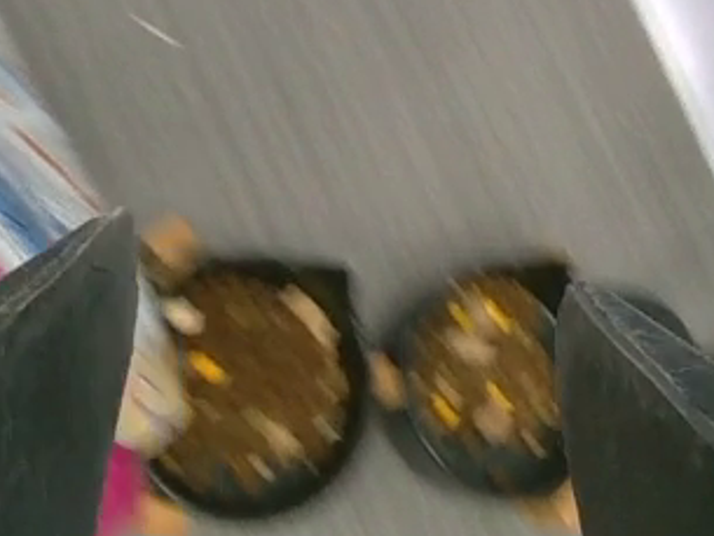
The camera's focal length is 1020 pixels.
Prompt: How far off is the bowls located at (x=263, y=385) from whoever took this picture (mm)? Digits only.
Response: 501

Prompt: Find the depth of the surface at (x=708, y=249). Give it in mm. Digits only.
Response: 676

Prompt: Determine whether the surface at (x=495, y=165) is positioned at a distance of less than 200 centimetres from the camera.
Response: Yes

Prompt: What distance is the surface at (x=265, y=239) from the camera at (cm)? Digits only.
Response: 55.3

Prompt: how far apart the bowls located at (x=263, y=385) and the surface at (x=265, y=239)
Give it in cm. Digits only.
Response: 8.9

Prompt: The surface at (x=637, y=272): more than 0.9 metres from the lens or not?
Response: No

